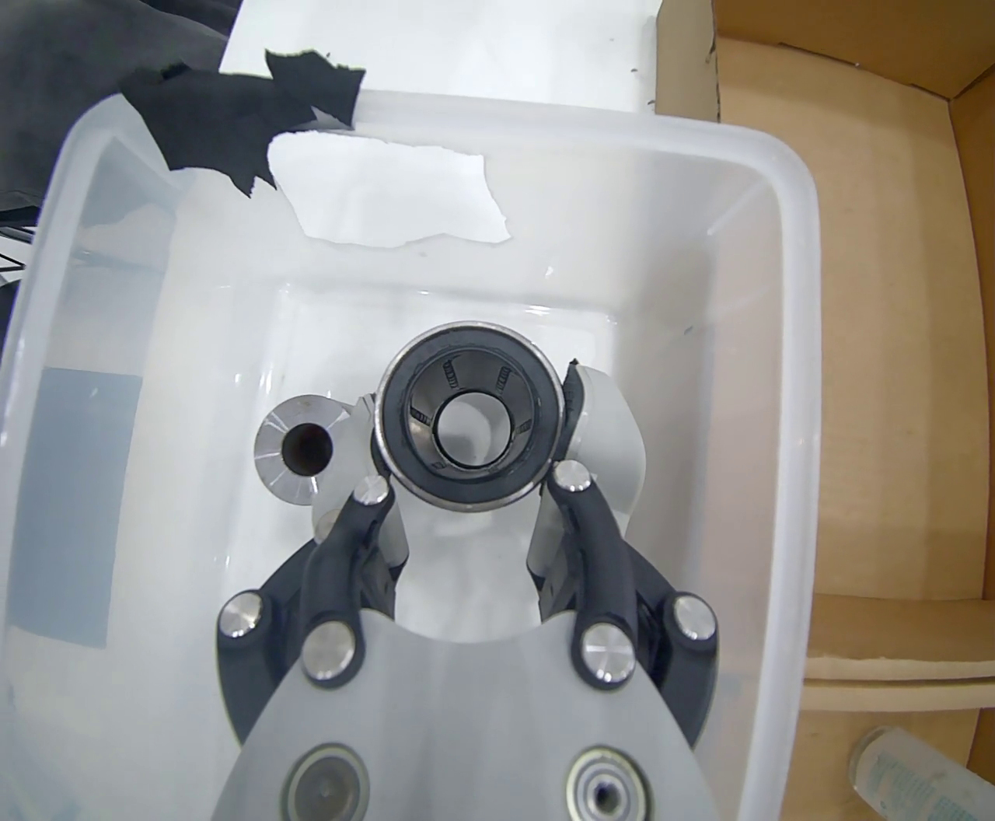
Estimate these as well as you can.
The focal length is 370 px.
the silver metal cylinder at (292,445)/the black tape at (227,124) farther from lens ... The silver metal cylinder.
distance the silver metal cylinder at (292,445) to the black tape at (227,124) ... 97 mm.
